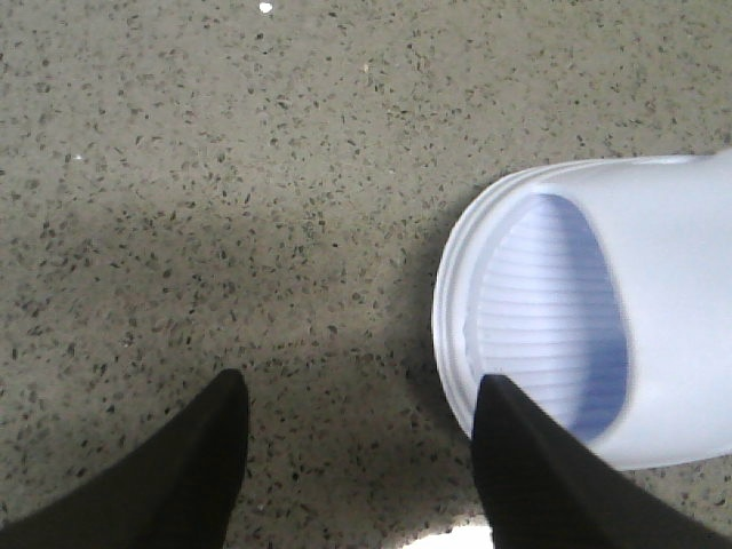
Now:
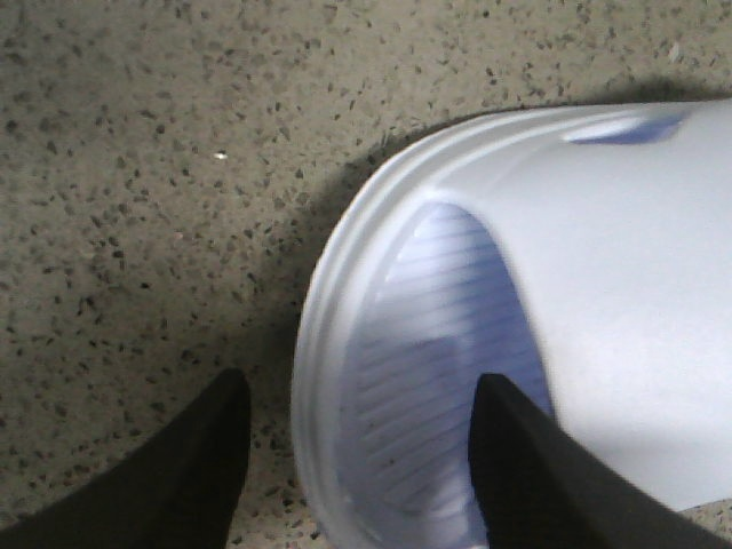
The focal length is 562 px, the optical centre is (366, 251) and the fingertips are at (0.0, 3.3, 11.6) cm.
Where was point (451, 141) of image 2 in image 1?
[549, 168]
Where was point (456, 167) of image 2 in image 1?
[554, 174]
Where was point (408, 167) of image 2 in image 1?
[519, 177]
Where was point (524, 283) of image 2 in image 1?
[607, 241]
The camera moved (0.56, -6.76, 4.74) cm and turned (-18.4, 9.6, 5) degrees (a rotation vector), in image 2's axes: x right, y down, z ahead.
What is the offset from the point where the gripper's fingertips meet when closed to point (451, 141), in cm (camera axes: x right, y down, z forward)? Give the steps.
Same point in image 1: (549, 168)
Lens distortion: small
Corrected for the turn = (549, 168) rotated by (18.4, -9.6, -5) degrees = (446, -39)
Disparity in y = -39 - 141 = -180 px
Pixels from centre = -39 - 251 = -290 px
Depth = (focal length * move down - pixels from centre * move ahead) / disparity = (562 * (-6.76) - (-290) * 4.74) / (-180) = (-3799.12 - (-1374.6)) / (-180) = -2424.52 / (-180) = 13.5 cm
Right of the camera = (x - centre x) * depth / focal length = (451 - 366) * 13.5 / 562 = 2.0 cm
Down from the camera = (y - centre y) * depth / focal length = (141 - 251) * 13.5 / 562 = -2.6 cm
Offset = (right, down, depth) - fingertips = (2.0, -2.6, 13.5) - (0.0, 3.3, 11.6) = (2.0, -5.9, 1.9) cm
Is that point where the fingertips would close? no
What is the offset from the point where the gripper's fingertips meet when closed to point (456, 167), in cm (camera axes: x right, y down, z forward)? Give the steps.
Same point in image 1: (554, 174)
Lens distortion: small
Corrected for the turn = (554, 174) rotated by (18.4, -9.6, -5) degrees = (451, -32)
Disparity in y = -32 - 167 = -199 px
Pixels from centre = -32 - 251 = -283 px
Depth = (focal length * move down - pixels from centre * move ahead) / disparity = (562 * (-6.76) - (-283) * 4.74) / (-199) = (-3799.12 - (-1341.42)) / (-199) = -2457.7 / (-199) = 12.4 cm
Right of the camera = (x - centre x) * depth / focal length = (456 - 366) * 12.4 / 562 = 2.0 cm
Down from the camera = (y - centre y) * depth / focal length = (167 - 251) * 12.4 / 562 = -1.9 cm
Offset = (right, down, depth) - fingertips = (2.0, -1.9, 12.4) - (0.0, 3.3, 11.6) = (2.0, -5.2, 0.8) cm
Is that point where the fingertips would close? no
